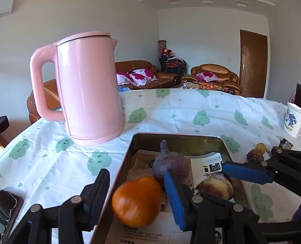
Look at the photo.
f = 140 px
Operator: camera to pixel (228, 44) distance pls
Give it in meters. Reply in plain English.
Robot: In this image, the depth of pixel (228, 44) is roughly 3.22 meters.
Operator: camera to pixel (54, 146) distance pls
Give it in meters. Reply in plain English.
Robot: In this image, the depth of pixel (54, 146) is roughly 0.26 meters.
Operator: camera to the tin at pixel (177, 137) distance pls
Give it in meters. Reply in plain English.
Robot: In this image, the depth of the tin at pixel (177, 137) is roughly 0.23 meters.
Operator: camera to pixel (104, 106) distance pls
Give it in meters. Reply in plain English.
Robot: In this image, the depth of pixel (104, 106) is roughly 0.27 meters.
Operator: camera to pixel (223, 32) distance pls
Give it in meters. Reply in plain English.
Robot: In this image, the depth of pixel (223, 32) is roughly 3.14 meters.
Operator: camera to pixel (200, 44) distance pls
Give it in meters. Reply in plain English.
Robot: In this image, the depth of pixel (200, 44) is roughly 3.64 meters.
